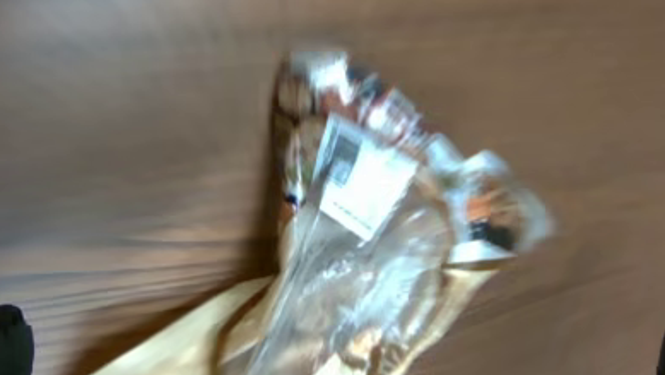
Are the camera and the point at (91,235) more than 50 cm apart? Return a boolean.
False
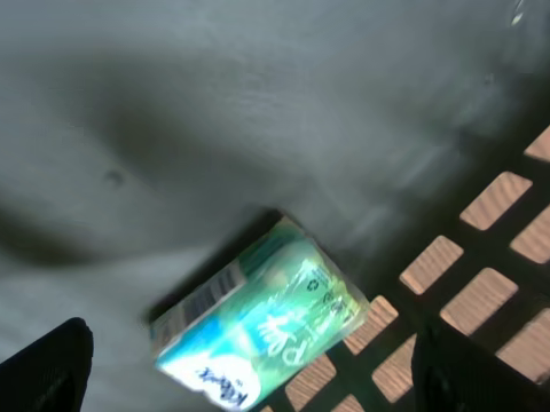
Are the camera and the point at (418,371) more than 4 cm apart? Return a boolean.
True
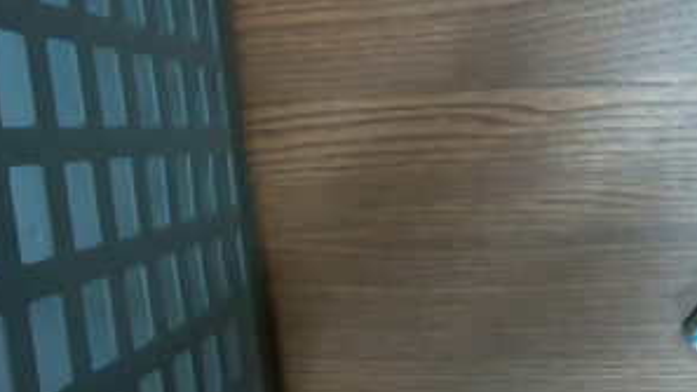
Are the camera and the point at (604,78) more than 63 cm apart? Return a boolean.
False
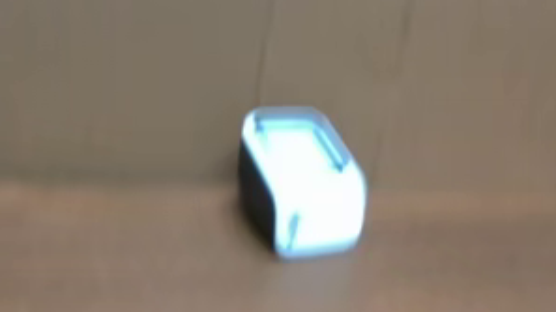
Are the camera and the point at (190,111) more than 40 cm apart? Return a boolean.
True
